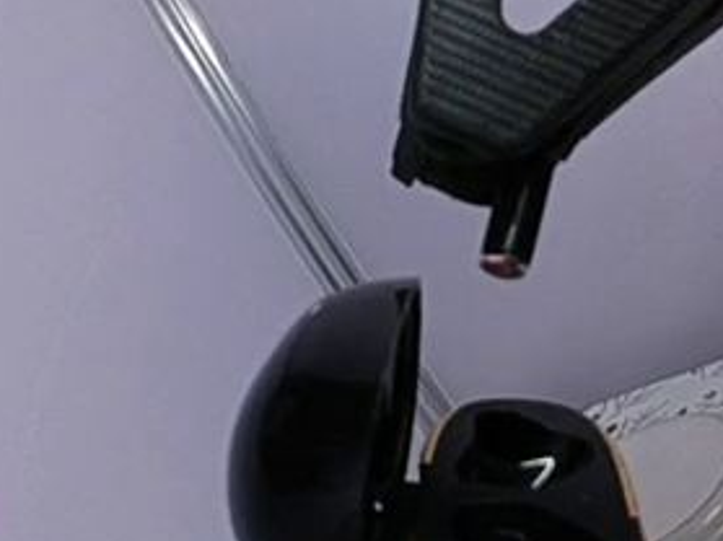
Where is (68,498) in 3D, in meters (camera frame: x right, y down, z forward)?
(-0.228, 0.173, 0.644)

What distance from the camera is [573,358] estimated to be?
0.83 metres

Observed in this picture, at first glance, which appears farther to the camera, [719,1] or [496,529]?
[719,1]

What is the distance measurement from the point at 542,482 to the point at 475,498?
0.037 feet

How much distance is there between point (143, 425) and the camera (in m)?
0.72

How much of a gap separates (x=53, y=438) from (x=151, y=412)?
96mm

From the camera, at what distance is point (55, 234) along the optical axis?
2.382ft

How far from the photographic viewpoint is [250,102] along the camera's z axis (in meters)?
0.90

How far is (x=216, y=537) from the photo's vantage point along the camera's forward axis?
2.357ft

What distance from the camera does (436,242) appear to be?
858mm

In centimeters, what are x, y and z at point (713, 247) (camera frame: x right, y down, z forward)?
(29.7, -1.9, 70.6)

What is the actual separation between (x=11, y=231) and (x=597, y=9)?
67.5 cm

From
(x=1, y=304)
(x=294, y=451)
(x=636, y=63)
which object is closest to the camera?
(x=294, y=451)

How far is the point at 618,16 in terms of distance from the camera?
10.1 centimetres

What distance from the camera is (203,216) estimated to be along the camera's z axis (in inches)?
33.37

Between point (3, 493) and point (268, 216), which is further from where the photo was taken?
point (268, 216)

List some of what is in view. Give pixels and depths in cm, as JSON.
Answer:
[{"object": "lid", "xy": [320, 446], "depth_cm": 7.9}, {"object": "grey-white round dish", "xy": [708, 480], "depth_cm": 49.8}]

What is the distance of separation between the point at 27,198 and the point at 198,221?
176 millimetres
